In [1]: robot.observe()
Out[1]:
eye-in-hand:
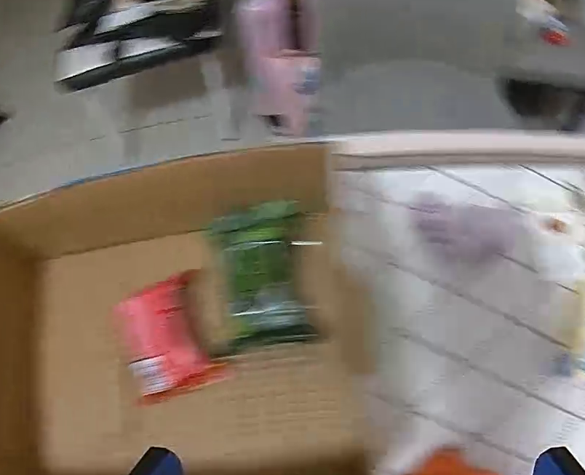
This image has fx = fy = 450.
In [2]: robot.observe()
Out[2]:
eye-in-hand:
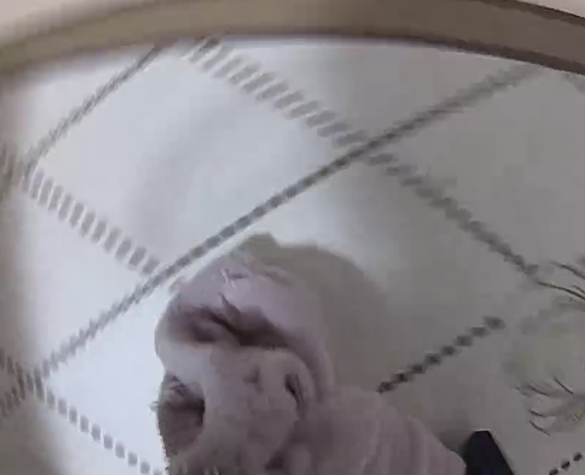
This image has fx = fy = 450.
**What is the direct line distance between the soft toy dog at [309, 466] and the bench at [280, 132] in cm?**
around 8.1 cm

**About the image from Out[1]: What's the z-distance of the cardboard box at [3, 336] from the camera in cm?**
around 35.5 cm

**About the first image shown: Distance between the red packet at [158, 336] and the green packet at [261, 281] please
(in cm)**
around 10.1 cm

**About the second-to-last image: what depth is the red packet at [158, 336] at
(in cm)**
around 35.8 cm

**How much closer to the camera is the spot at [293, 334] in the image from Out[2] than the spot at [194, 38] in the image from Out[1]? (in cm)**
87.0 cm

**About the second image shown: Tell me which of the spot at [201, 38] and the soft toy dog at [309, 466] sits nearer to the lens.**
the soft toy dog at [309, 466]

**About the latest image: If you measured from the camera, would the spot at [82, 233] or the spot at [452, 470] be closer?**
the spot at [452, 470]

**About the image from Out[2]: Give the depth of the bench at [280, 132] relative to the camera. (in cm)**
around 11.6 cm

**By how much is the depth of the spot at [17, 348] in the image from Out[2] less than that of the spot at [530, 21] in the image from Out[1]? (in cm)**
73.2 cm

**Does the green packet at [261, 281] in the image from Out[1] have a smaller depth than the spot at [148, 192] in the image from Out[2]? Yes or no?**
no

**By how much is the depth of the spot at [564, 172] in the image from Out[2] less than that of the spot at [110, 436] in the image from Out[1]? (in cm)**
24.5 cm

